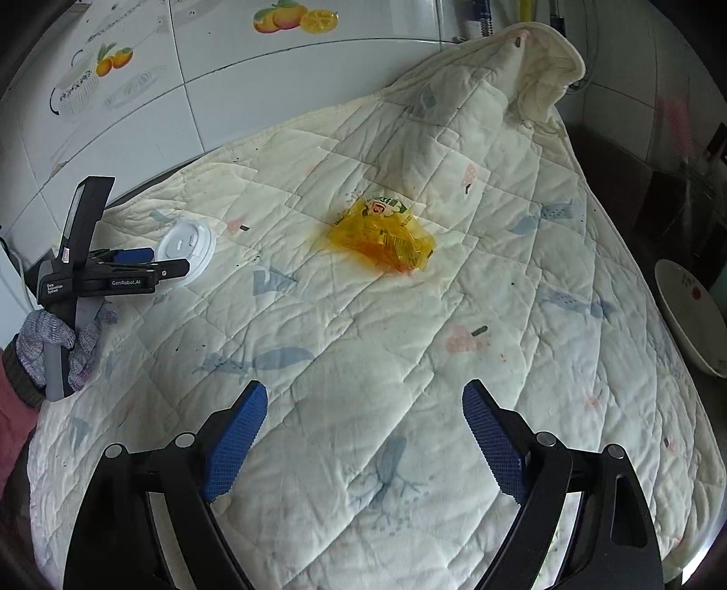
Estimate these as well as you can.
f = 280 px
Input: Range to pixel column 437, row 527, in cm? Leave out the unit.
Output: 12
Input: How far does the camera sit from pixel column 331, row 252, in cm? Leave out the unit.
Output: 28
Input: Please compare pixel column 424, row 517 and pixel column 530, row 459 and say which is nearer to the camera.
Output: pixel column 530, row 459
